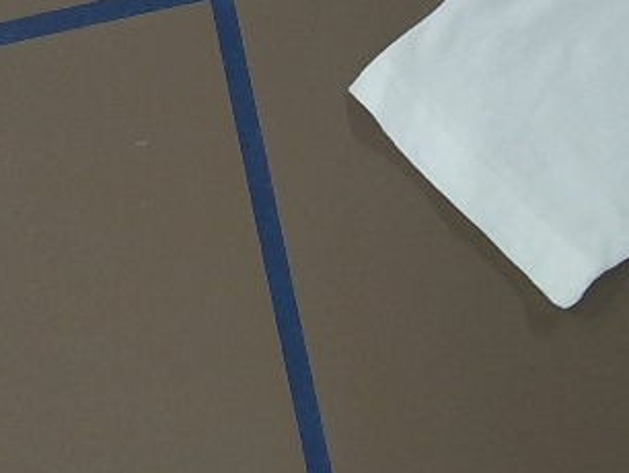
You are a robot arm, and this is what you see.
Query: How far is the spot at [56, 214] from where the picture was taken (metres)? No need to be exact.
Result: I'd say 0.41 metres.
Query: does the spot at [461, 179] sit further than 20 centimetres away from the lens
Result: Yes
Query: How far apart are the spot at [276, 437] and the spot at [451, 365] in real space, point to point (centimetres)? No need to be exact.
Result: My estimate is 8 centimetres.
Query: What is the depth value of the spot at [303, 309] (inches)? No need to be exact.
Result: That's 16 inches.
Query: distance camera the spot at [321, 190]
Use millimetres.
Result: It's 399 millimetres away.
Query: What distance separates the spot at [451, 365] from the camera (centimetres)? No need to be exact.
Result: About 39 centimetres.
